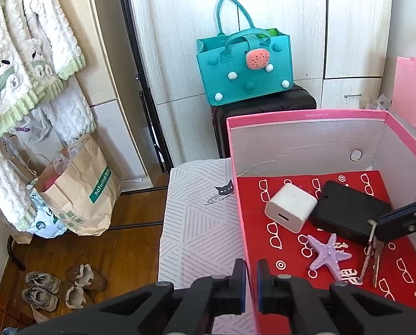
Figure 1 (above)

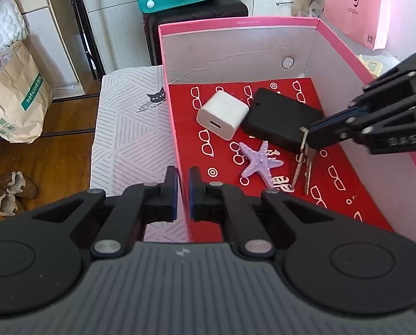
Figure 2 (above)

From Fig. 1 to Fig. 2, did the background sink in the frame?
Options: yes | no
no
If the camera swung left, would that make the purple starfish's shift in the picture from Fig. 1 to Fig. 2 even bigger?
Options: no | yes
no
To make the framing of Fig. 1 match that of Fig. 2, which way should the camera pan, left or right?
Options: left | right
right
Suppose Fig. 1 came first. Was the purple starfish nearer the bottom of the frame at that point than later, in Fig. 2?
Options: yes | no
yes
